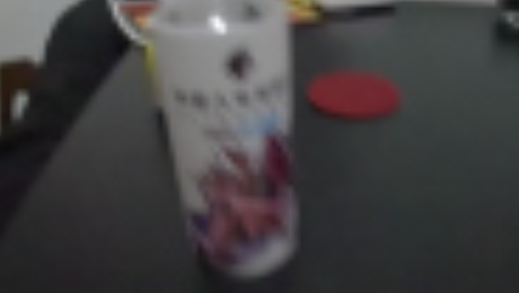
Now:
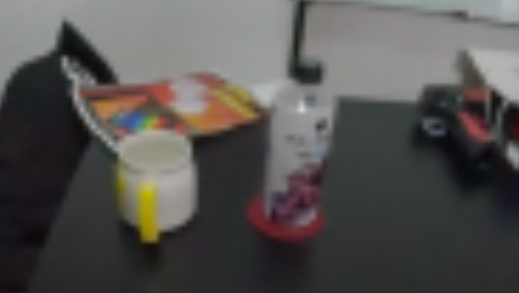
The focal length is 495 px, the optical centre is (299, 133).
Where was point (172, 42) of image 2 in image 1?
out of view
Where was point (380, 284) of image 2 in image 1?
[476, 158]
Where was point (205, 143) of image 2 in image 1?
hidden
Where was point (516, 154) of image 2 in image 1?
out of view
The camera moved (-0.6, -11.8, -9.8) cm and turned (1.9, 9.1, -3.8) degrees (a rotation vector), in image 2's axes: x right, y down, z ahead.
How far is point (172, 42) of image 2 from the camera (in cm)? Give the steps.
Match in image 1: out of view, so can't triangulate
Depth by eye ≈ 155.7 cm
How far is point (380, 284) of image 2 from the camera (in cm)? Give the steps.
Match in image 1: (476, 158)
Lens distortion: too large to triangulate
Depth by eye ≈ 49.9 cm
